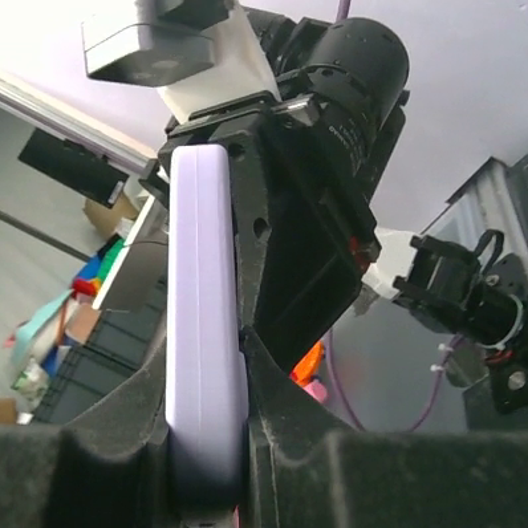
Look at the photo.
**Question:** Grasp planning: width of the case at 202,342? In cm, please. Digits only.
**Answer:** 1.2

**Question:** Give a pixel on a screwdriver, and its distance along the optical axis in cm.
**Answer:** No screwdriver visible.

